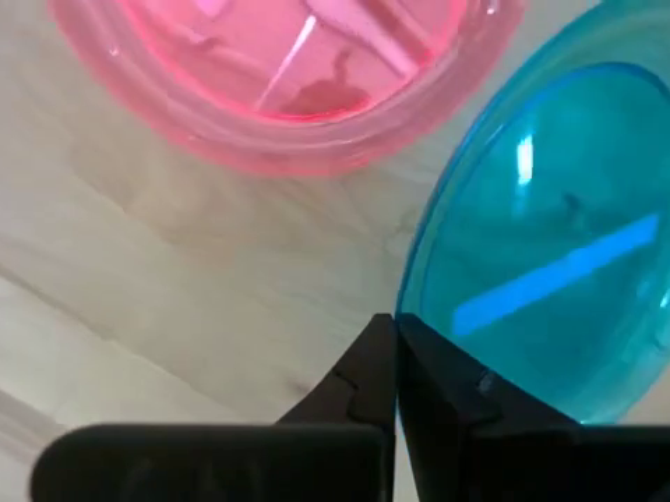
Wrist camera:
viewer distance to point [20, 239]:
17 cm
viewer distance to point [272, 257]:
17 cm
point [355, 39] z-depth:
15 cm
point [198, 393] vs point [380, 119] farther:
point [198, 393]
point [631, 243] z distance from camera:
16 cm
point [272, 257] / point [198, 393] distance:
7 cm
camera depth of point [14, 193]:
17 cm
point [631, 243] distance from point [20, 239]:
22 cm
